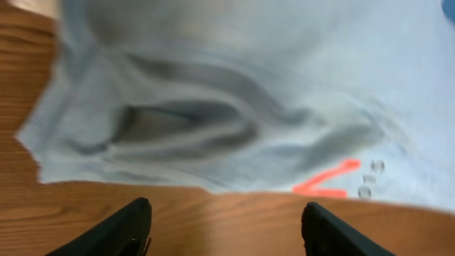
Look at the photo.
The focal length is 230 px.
### Looking at this wrist-camera photo, should the end effector go up or down to be pointed right at the gray garment @ (193,99)?
up

### Question for the scene: gripper goes 44 mm ahead in its facing direction — is the gray garment @ (193,99) still beyond it?
yes

### Can you see if the gray garment @ (193,99) is left of the fingertips?
yes

